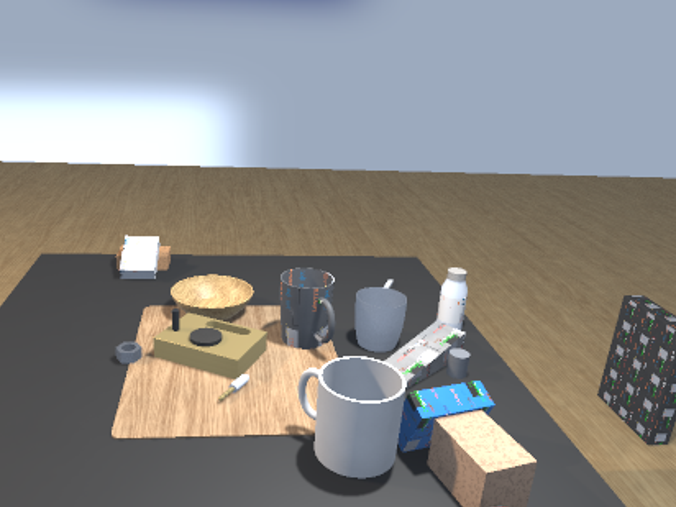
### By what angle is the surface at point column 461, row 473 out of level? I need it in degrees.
90 deg.

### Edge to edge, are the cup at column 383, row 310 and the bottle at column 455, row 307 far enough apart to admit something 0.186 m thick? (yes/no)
No.

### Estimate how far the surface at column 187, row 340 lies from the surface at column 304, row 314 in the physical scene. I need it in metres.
0.175 m.

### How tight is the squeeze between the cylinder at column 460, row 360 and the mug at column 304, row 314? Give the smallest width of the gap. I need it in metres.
0.170 m.

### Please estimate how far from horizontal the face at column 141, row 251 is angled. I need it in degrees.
28 deg.

